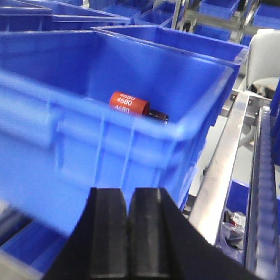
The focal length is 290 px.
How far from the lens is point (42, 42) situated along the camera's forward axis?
48.3 cm

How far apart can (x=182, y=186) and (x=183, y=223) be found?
27.2 cm

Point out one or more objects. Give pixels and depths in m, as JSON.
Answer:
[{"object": "steel rail", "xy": [221, 169], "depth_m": 0.497}, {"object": "large blue bin", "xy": [81, 122], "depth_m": 0.232}, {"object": "cylindrical capacitor", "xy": [129, 103], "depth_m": 0.553}]

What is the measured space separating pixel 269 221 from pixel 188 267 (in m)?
0.387

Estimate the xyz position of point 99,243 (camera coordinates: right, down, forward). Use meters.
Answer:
(-0.011, 0.029, 0.082)

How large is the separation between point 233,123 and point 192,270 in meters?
0.630

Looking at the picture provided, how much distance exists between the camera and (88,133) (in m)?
0.235

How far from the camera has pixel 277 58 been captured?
54.02 inches

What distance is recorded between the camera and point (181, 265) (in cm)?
7.1

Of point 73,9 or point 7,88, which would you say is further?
point 73,9

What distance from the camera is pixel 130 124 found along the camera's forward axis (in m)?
0.217

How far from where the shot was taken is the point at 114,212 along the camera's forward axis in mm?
96

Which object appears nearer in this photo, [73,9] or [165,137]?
[165,137]

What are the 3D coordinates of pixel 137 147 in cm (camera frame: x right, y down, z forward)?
(-0.2, 0.6, 22.8)

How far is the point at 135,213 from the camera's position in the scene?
9.8 cm

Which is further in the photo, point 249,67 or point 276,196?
point 249,67

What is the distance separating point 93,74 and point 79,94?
5.5cm

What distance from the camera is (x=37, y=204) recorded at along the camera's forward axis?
0.997 feet
